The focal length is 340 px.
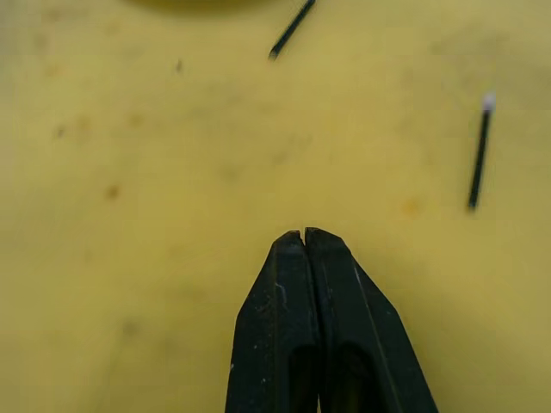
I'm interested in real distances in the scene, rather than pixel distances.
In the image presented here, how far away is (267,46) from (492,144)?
0.323 feet

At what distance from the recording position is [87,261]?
99mm

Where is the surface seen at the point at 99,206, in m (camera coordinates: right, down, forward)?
(-0.057, 0.000, 0.108)

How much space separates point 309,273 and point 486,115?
0.108 metres

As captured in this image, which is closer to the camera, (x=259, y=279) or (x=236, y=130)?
(x=259, y=279)

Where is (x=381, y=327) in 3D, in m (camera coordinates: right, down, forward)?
(0.020, 0.023, 0.063)

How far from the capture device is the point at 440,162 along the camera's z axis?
121mm

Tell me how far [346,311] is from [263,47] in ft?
0.395

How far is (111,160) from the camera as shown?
0.116 meters

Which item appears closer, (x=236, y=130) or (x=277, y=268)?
(x=277, y=268)

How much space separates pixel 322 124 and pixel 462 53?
79 millimetres

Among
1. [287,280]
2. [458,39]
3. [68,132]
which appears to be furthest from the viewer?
[458,39]

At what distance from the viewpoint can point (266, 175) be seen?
0.115 meters

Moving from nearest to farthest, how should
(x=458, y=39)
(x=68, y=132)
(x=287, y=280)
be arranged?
(x=287, y=280) < (x=68, y=132) < (x=458, y=39)

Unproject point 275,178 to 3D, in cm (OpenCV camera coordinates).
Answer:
(0.0, -0.9, 11.5)

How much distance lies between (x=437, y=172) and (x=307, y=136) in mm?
48

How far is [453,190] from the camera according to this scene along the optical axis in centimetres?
11.6

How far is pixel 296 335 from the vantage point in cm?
6.0

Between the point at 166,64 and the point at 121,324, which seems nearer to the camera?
the point at 121,324

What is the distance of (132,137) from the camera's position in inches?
4.74

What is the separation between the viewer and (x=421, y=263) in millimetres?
103

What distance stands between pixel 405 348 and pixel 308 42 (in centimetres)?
13.0

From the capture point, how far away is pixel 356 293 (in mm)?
68
